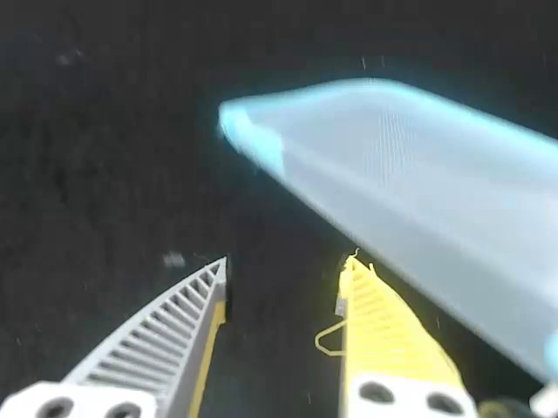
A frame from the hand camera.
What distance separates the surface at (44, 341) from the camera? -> 25.4 centimetres
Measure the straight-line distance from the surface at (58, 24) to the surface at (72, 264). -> 20.1 centimetres
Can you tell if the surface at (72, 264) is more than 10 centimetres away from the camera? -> Yes
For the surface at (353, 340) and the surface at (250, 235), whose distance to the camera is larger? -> The surface at (250, 235)
